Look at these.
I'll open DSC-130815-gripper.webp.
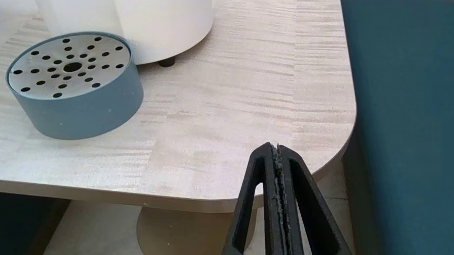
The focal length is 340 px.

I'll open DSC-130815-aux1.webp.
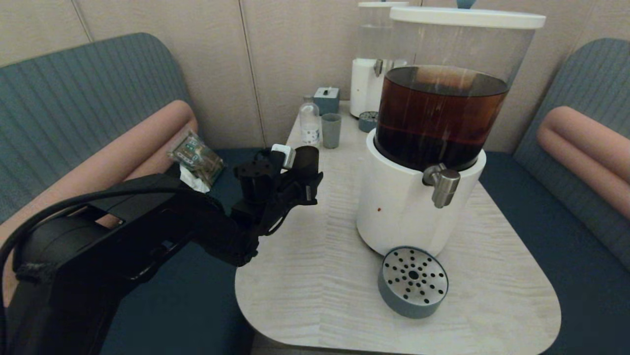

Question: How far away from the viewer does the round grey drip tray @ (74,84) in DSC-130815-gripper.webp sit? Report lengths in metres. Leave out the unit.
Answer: 0.315

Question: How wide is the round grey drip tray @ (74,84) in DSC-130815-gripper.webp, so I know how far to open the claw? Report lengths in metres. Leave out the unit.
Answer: 0.111

